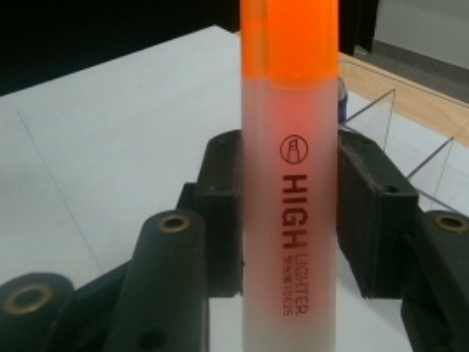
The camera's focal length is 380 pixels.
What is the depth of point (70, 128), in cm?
38.7
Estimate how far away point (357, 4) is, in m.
1.256
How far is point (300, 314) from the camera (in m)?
0.095
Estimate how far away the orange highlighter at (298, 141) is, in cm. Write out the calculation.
Physical size ≈ 2.3 cm
Endpoints: (244, 141), (336, 141)
Size in pixels = 336 - 244 = 92 px
Depth = focal length × physical size / size in pixels = 380 × 2.3 / 92 = 9.5 cm
